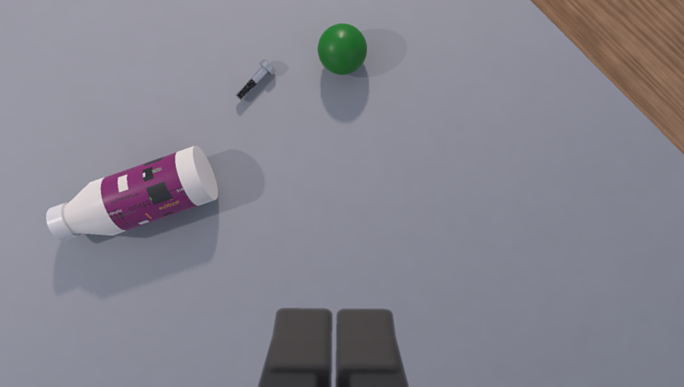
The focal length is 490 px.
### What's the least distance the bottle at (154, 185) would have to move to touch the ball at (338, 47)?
12.8cm

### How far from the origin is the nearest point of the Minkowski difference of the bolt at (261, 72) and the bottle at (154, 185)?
5.6cm

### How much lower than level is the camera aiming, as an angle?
82 degrees

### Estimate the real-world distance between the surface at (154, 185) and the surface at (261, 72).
13.5cm

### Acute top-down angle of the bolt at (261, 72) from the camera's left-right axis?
47 degrees

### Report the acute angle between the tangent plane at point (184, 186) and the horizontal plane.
27 degrees

